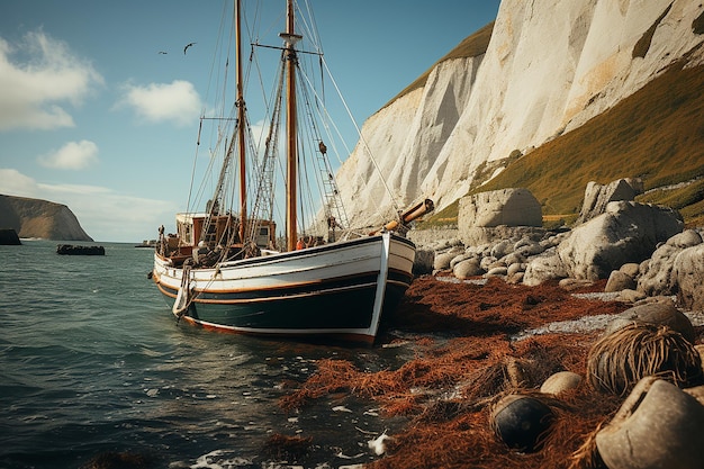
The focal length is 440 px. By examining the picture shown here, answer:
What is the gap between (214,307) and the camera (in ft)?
53.9

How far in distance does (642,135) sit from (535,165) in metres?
13.4

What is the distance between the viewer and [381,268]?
13172 mm

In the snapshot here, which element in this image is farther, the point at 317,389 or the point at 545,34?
the point at 545,34

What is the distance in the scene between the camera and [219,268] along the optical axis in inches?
624

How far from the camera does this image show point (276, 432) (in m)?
7.36

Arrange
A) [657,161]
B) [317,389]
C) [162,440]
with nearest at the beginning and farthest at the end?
[162,440], [317,389], [657,161]

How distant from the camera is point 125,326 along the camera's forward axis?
1850 centimetres

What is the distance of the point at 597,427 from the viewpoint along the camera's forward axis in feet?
15.2

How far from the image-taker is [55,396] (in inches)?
372

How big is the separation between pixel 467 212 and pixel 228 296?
2410 centimetres

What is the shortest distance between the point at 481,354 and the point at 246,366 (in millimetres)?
6068

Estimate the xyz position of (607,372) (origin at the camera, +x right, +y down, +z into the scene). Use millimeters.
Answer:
(3509, 1897, 6062)

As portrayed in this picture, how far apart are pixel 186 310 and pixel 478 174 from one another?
213ft

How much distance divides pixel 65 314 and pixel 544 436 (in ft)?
72.7

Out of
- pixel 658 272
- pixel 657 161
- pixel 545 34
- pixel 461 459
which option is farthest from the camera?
pixel 545 34

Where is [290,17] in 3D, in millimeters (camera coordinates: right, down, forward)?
(-2336, -8271, 16844)

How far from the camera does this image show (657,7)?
62.4 meters

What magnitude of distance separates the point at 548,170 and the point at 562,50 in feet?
79.6

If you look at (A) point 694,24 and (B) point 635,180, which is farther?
(A) point 694,24

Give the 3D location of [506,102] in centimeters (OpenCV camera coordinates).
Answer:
(2724, -2318, 7788)

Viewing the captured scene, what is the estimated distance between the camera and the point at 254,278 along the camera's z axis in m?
14.4

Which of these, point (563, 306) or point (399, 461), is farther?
point (563, 306)
